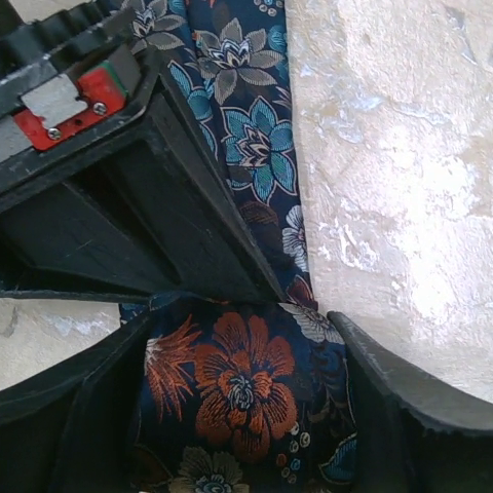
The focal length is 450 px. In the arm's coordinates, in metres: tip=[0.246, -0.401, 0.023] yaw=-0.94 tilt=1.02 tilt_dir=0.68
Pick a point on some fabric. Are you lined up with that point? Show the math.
Fabric: pixel (244, 428)
Spot straight below the gripper: (245, 321)
Offset right in the image ~ 0.005 m
Offset up in the image ~ -0.026 m
Image right, in the arm's axes = (cos(yaw), sin(yaw)) = (cos(-0.94), sin(-0.94)) = (0.590, -0.808)
Image up, in the arm's axes = (-sin(yaw), cos(yaw)) = (0.808, 0.590)
Move = offset right * image right + offset up * image up = 0.005 * (0.590, -0.808) + (-0.026) * (0.808, 0.590) = (-0.018, -0.019) m
Goal = tip + move = (0.246, -0.401) + (-0.018, -0.019) = (0.228, -0.420) m
Distance to move = sqrt((-0.018)**2 + (-0.019)**2) = 0.026 m
Lined up (within 0.02 m)? 0.026 >= 0.02, so no
